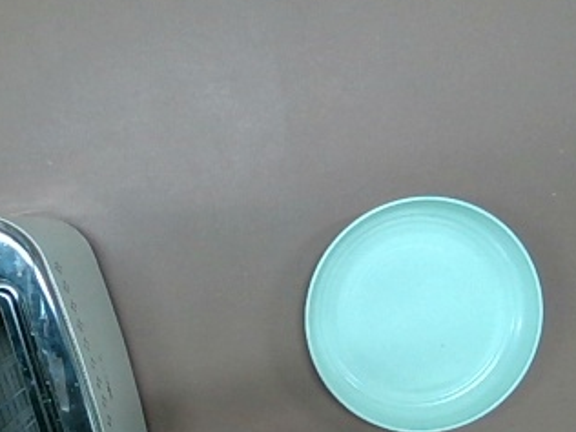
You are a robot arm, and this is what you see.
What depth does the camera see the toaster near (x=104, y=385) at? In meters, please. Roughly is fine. 0.46 meters from the camera.
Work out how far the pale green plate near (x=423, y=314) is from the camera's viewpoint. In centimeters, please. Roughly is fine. That's 61 centimeters.
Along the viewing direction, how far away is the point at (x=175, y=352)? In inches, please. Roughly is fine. 23 inches from the camera.
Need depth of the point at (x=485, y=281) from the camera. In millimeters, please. About 611 millimeters from the camera.
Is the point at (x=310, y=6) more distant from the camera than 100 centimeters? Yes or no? No.
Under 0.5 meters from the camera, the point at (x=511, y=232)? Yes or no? No.
